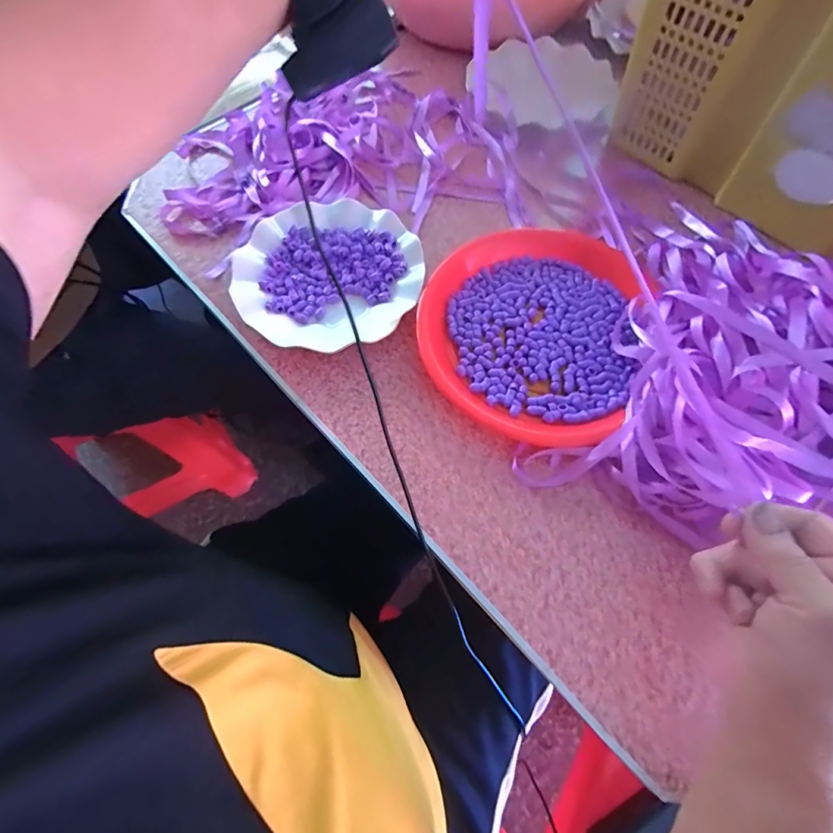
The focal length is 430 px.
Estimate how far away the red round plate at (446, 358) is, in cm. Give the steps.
Edge pixels: (422, 292), (639, 292)
Actual size ~ 20.4 cm
Apparent size = 639 - 422 = 217 px
Depth = focal length * actual size / apparent size = 430 * 20.4 / 217 = 40.4 cm
